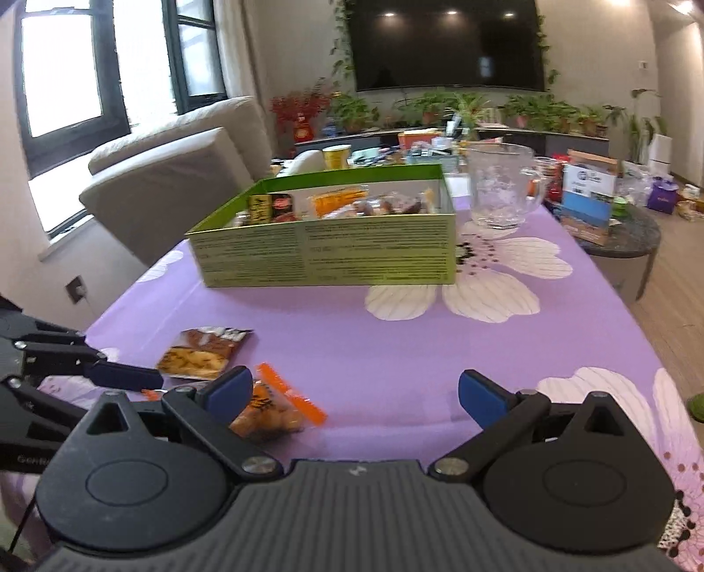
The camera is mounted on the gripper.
**what is distance of the point at (375, 124) to the camera
Answer in centimetres. Return JSON.**
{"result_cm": 232.8}

**what is distance of the point at (284, 345) to the camera
Answer in centimetres. Return JSON.**
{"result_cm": 25.2}

**what is distance of the point at (329, 96) to the camera
Answer in centimetres. Return JSON.**
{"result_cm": 226.2}

**what is distance of the point at (110, 98) to the camera
Answer in centimetres. Return JSON.**
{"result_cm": 101.1}

**what is distance of the point at (255, 175) to the camera
Answer in centimetres. Return JSON.**
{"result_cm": 78.6}

